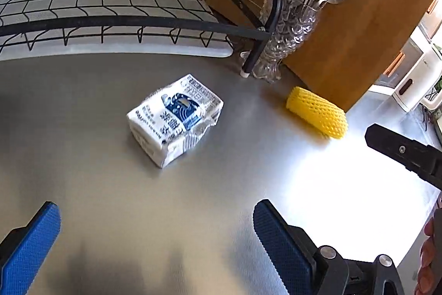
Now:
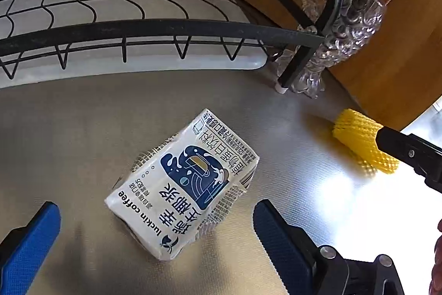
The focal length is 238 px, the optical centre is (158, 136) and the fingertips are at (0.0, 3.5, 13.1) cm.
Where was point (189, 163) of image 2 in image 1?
[178, 102]
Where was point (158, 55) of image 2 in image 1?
[157, 43]
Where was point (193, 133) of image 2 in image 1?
[180, 86]
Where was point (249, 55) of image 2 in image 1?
[220, 47]
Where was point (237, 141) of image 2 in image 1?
[208, 92]
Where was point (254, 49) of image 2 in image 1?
[223, 44]
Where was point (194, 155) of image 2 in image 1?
[181, 98]
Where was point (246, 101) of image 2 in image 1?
[218, 79]
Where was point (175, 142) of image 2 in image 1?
[169, 89]
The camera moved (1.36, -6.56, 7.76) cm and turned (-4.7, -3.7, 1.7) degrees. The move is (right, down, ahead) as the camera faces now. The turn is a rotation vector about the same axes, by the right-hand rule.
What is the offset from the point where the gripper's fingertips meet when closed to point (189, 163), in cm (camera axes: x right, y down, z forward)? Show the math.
In image 1: (178, 102)
Lens distortion: small
Without the rotation = (178, 102) rotated by (4.7, 3.7, -1.7) degrees = (193, 81)
Disparity in y = 81 − 163 = -82 px
Pixels from centre = 81 − 136 = -55 px
Depth = (focal length × move down − pixels from centre × move ahead) / disparity = (238 × (-6.56) − (-55) × 7.76) / (-82) = (-1561.28 − (-426.8)) / (-82) = -1134.48 / (-82) = 13.8 cm
Right of the camera = (x − centre x) × depth / focal length = (189 − 158) × 13.8 / 238 = 1.8 cm
Down from the camera = (y − centre y) × depth / focal length = (163 − 136) × 13.8 / 238 = 1.6 cm
From the fingertips = (right, down, depth) − fingertips = (1.8, 1.6, 13.8) − (0.0, 3.5, 13.1) = (1.8, -1.9, 0.7) cm
Between the fingers? maybe
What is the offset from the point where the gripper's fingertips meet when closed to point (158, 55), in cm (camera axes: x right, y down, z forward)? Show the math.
In image 1: (157, 43)
Lens distortion: too large to triangulate
Depth ≈ 16.1 cm
Right of the camera ≈ 0.0 cm
Down from the camera ≈ -5.7 cm
From the fingertips = (right, down, depth) − fingertips = (0.0, -5.7, 16.1) − (0.0, 3.5, 13.1) = (0.0, -9.2, 3.0) cm
Between the fingers? no
